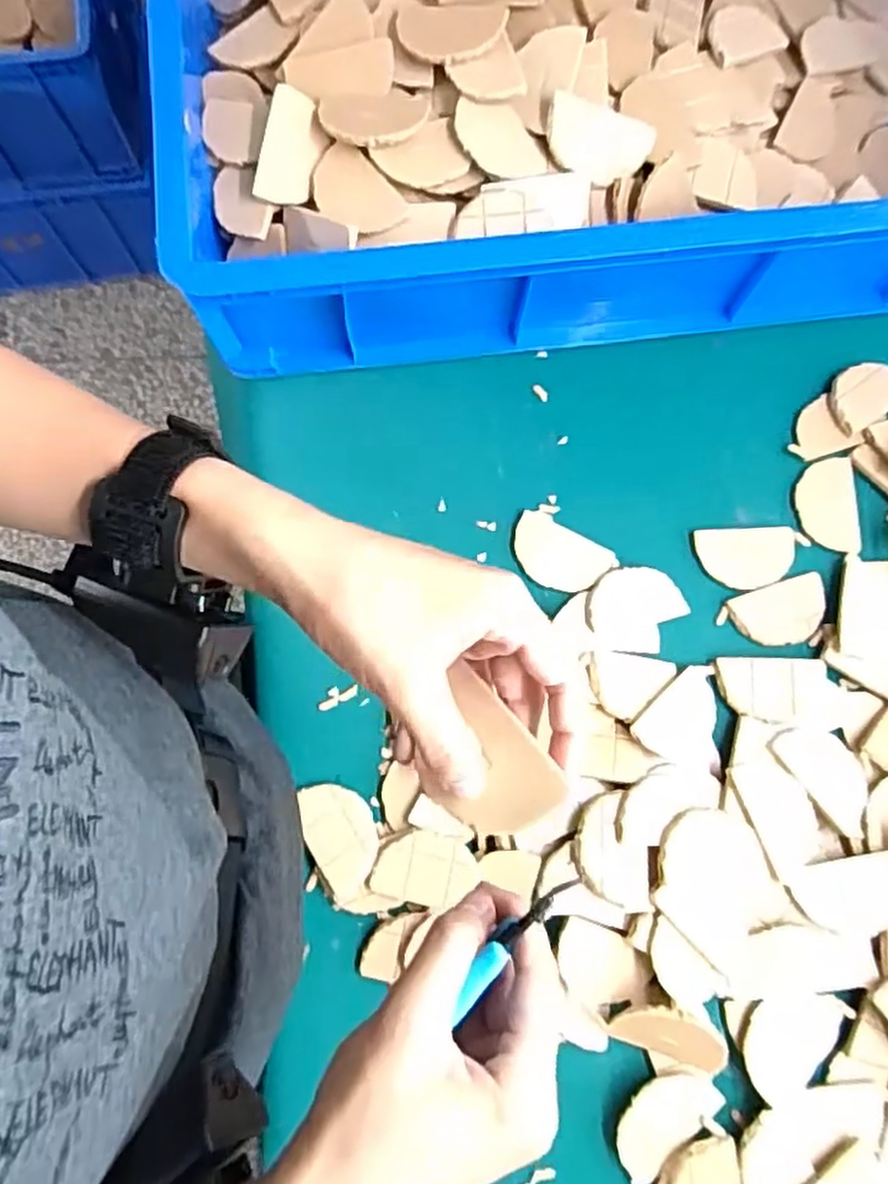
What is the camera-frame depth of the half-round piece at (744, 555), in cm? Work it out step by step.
Edge pixels: (692, 548), (796, 545)
True span across the line of sight ≈ 7.3 cm
Span in pixels = √((796 - 692)² + (548 - 545)²) = 104 px
Focal length ≈ 730 px
Depth = focal length · true span / span in pixels = 730 · 7.3 / 104 = 51.2 cm
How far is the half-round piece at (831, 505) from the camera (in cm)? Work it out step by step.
Edge pixels: (834, 457), (844, 554)
True span across the line of sight ≈ 7.1 cm
Span in pixels = √((844 - 834)² + (554 - 457)²) = 98 px
Depth = focal length · true span / span in pixels = 730 · 7.1 / 98 = 52.9 cm
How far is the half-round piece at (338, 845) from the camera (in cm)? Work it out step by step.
Edge pixels: (321, 784), (362, 896)
True span across the line of sight ≈ 7.6 cm
Span in pixels = √((362 - 321)² + (896 - 784)²) = 119 px
Depth = focal length · true span / span in pixels = 730 · 7.6 / 119 = 46.6 cm
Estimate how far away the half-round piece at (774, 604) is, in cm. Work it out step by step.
Edge pixels: (725, 617), (823, 584)
True span across the line of sight ≈ 7.3 cm
Span in pixels = √((823 - 725)² + (617 - 584)²) = 103 px
Depth = focal length · true span / span in pixels = 730 · 7.3 / 103 = 51.7 cm
